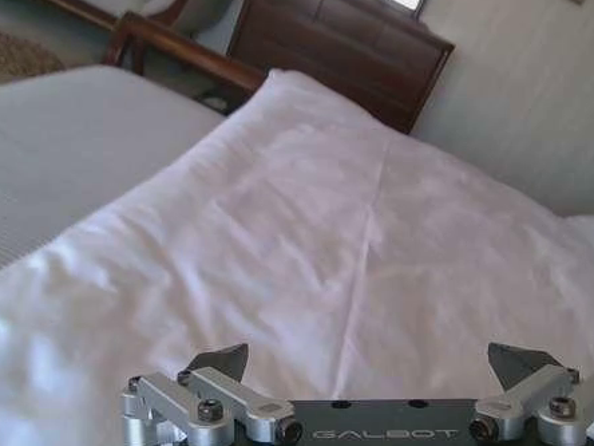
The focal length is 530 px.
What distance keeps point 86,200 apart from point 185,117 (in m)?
0.559

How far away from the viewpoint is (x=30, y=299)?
1.348 ft

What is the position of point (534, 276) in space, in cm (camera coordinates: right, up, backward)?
(42.5, -9.5, -90.8)

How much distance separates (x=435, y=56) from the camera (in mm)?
2769

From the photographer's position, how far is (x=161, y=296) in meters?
0.473

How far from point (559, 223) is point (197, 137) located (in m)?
1.024

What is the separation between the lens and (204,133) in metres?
1.350

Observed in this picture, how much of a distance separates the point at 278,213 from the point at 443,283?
0.824 ft

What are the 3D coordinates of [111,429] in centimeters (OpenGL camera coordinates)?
(-11.4, -12.7, -33.2)

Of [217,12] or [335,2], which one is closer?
[335,2]

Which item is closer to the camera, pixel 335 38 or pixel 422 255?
pixel 422 255

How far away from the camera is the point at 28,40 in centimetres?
268.8

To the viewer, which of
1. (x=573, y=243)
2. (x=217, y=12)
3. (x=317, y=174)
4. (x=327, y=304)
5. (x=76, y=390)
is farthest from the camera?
(x=217, y=12)

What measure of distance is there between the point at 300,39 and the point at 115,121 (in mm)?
1873

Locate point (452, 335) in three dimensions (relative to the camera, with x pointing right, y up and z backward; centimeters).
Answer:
(18.7, -13.5, -61.7)

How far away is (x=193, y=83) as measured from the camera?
3189 mm

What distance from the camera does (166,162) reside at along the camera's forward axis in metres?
1.119

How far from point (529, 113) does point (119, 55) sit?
257.9 centimetres

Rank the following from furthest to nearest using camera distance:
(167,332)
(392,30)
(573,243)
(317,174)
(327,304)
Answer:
(392,30), (573,243), (317,174), (327,304), (167,332)

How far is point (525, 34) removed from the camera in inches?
120.11

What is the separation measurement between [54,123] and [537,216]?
1.152m

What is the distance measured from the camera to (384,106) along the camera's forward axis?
114.56 inches

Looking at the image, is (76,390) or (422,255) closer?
(76,390)
